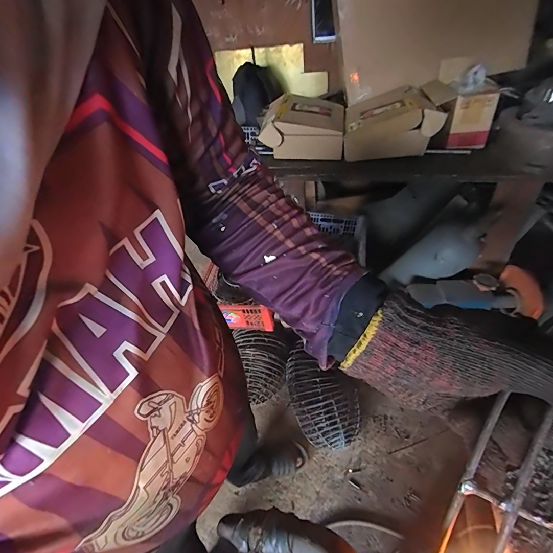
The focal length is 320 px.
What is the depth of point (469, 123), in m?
0.939
